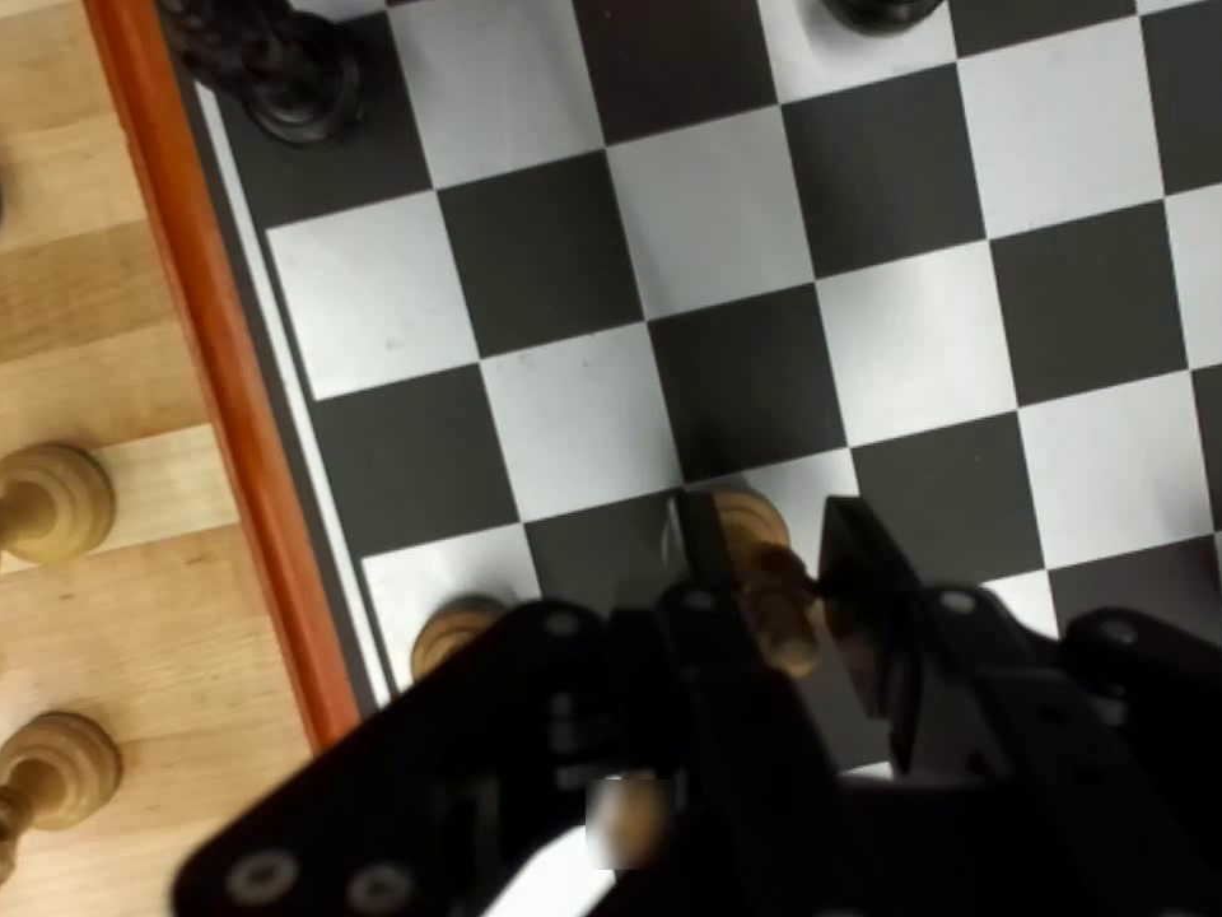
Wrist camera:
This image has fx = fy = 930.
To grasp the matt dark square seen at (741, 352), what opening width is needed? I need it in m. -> 0.039 m
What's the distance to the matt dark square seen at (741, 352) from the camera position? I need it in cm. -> 21.8 cm
